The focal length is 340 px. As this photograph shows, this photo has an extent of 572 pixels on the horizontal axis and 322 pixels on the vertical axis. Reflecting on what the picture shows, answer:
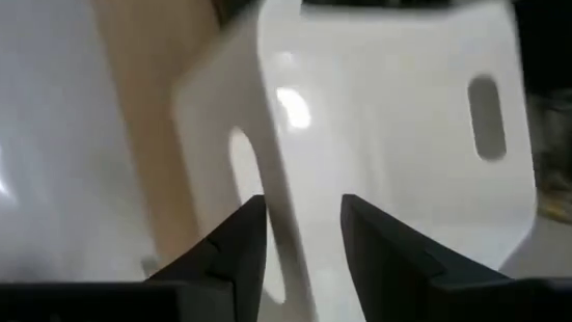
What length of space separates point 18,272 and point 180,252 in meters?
0.189

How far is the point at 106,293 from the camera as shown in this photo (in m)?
0.034

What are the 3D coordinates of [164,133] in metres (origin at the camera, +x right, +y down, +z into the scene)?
(-0.069, -0.016, 0.189)

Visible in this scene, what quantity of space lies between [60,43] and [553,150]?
2.931 metres

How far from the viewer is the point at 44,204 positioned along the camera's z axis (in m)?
0.286

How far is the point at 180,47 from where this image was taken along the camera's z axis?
0.641 ft

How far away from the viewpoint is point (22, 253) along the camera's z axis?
27.7 centimetres

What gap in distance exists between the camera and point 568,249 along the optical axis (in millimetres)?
2499

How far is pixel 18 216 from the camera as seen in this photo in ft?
0.907

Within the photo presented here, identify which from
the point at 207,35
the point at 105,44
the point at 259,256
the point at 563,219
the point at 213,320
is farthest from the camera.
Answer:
the point at 563,219

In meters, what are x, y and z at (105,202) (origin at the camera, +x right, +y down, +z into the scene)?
(-0.167, 0.038, 0.309)

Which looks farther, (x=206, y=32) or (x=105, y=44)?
(x=206, y=32)

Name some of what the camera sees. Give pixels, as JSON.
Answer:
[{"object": "white basket", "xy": [386, 127]}]

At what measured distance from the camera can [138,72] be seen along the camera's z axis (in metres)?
0.184

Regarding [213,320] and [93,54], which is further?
[93,54]

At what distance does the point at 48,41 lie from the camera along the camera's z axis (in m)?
0.290

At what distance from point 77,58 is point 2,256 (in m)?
0.179

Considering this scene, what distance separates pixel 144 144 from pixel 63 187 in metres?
0.165
